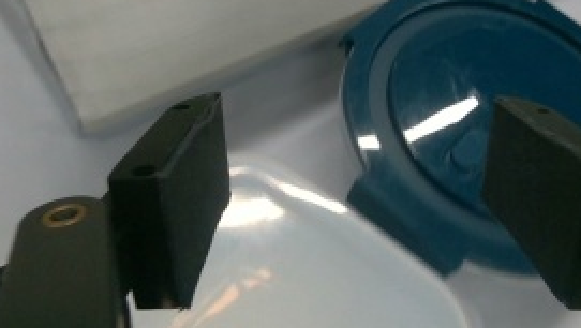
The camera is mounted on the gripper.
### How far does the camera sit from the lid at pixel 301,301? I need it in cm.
roughly 22.3 cm

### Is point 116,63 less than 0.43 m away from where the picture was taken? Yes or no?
yes

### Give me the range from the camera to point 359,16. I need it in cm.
roughly 28.9 cm

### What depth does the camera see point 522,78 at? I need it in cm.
roughly 20.5 cm

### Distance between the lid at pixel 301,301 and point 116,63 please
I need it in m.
roughly 0.158 m

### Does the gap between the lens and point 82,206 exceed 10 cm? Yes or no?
no

